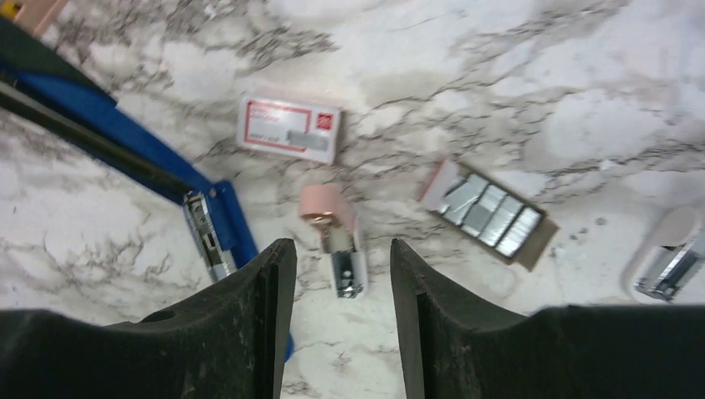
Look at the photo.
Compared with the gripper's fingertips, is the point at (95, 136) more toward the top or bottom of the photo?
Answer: The point at (95, 136) is closer to the top edge than the gripper's fingertips.
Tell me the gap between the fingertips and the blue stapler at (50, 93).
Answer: The gap is 14.5 cm.
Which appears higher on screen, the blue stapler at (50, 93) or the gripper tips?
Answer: The blue stapler at (50, 93) is higher in the picture.
